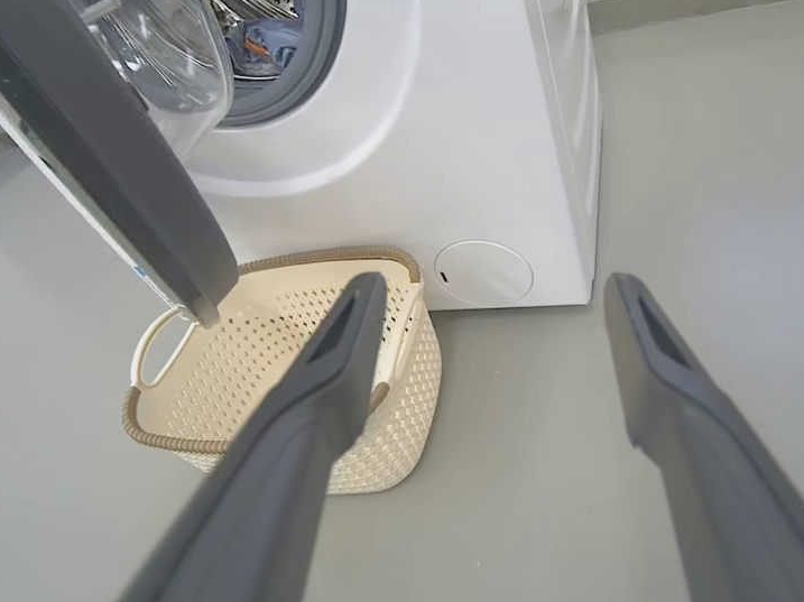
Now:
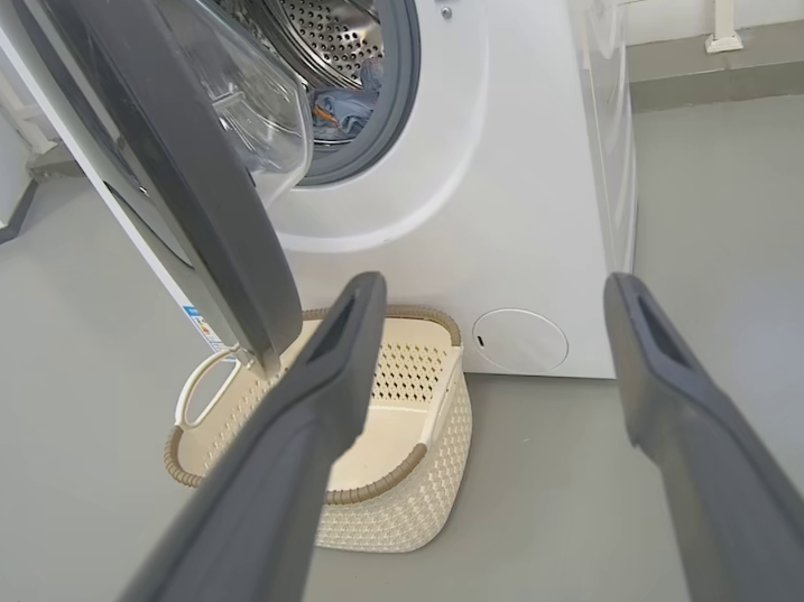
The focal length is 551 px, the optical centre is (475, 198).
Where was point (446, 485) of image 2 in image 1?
[416, 423]
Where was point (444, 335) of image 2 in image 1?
[402, 272]
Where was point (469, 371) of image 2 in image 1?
[434, 309]
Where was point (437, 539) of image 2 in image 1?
[412, 475]
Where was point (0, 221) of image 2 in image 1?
out of view
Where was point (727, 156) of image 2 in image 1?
[692, 73]
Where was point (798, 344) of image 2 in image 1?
[767, 255]
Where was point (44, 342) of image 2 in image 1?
[2, 318]
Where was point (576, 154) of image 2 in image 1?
[523, 66]
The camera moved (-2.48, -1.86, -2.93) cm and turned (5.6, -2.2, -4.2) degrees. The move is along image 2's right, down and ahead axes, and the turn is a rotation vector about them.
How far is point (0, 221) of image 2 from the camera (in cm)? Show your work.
Same point in image 1: out of view, so can't triangulate
Depth ≈ 131.0 cm
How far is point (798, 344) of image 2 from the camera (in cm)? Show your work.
Same point in image 1: (767, 255)
Lens distortion: small
Corrected for the turn = (767, 255) rotated by (-5.6, 2.2, 4.2) degrees = (793, 335)
Parallax in y = 335 - 344 = -9 px, too small to triangulate
Depth ≈ 57.8 cm
